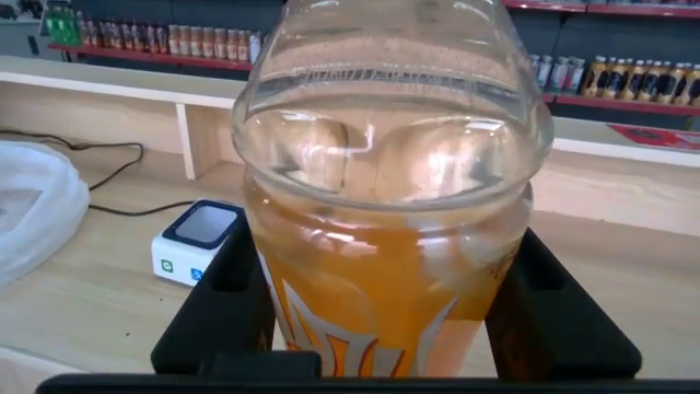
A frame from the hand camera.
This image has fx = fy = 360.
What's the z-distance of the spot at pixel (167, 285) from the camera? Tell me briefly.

454 mm from the camera.

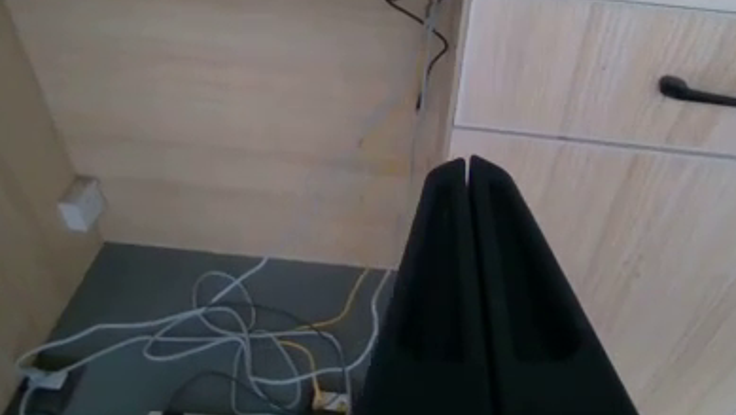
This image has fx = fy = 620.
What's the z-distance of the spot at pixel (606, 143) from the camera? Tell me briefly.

528 mm from the camera.

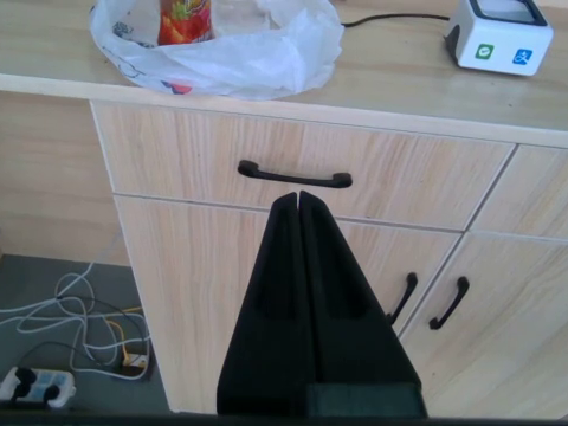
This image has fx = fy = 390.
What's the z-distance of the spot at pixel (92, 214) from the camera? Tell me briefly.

1174 mm from the camera.

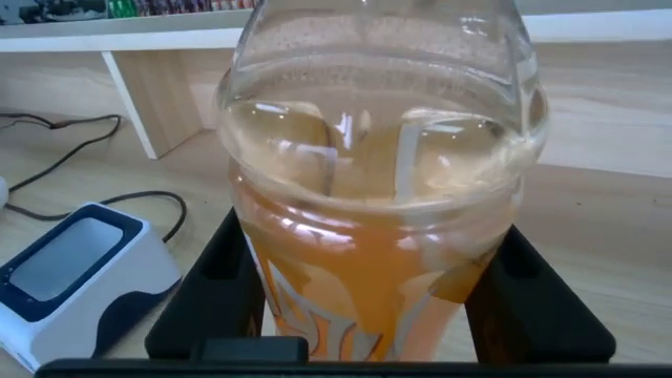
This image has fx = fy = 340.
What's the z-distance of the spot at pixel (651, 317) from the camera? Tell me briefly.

223 mm from the camera.

